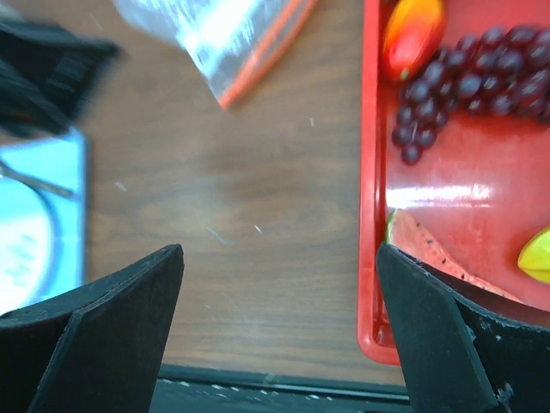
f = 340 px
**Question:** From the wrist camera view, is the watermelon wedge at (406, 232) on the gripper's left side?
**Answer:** No

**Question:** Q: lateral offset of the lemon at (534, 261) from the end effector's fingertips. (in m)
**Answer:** Right 0.213 metres

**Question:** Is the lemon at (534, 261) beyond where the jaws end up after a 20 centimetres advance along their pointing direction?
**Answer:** No

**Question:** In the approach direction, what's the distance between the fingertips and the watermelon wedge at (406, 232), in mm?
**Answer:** 110 millimetres

